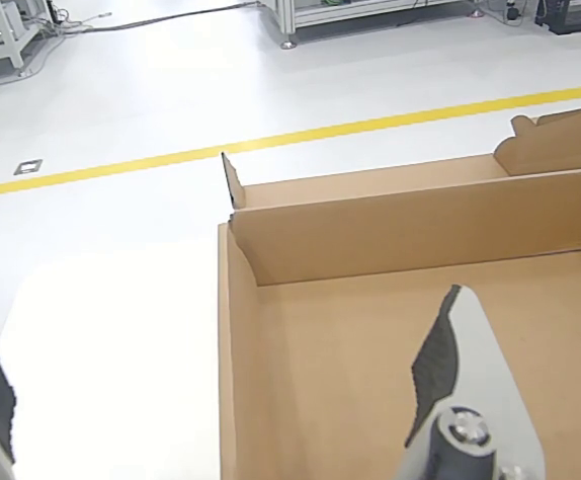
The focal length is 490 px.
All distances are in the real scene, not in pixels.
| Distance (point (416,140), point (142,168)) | 1.14 m. |
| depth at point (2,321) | 1.39 m. |
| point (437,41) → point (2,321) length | 2.63 m. |
